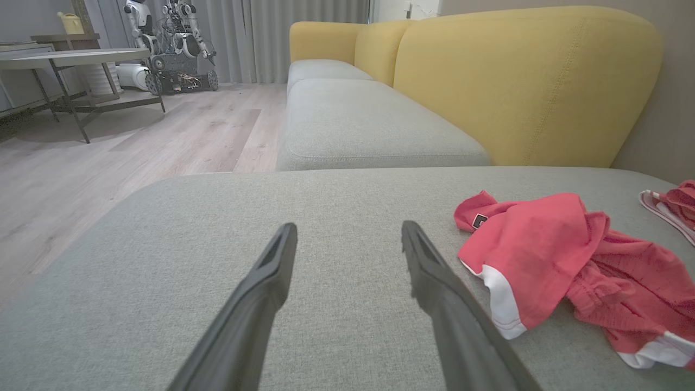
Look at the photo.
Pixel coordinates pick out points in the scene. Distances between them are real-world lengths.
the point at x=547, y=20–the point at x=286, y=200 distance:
73.9 centimetres
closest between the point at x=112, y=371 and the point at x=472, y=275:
the point at x=112, y=371
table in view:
yes
